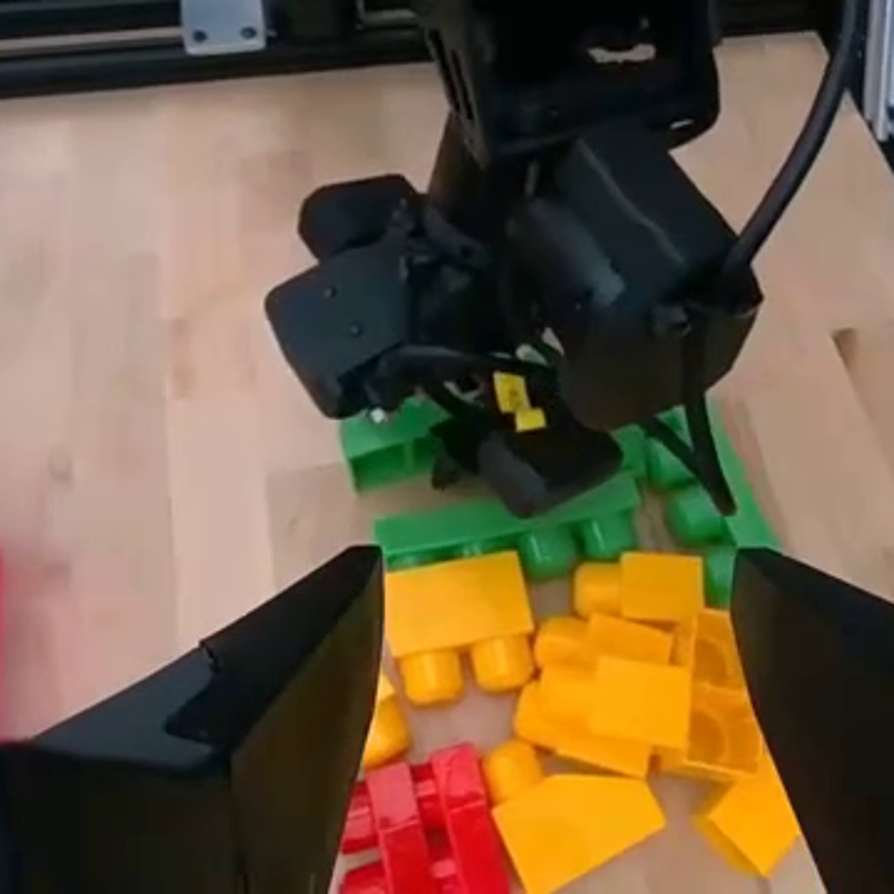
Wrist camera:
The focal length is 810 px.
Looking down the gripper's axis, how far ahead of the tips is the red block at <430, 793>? 16.3 centimeters.
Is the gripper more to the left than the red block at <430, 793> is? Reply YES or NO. NO.
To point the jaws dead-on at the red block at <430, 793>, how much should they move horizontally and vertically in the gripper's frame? Left: 3.5 centimeters / down: 18.5 centimeters.
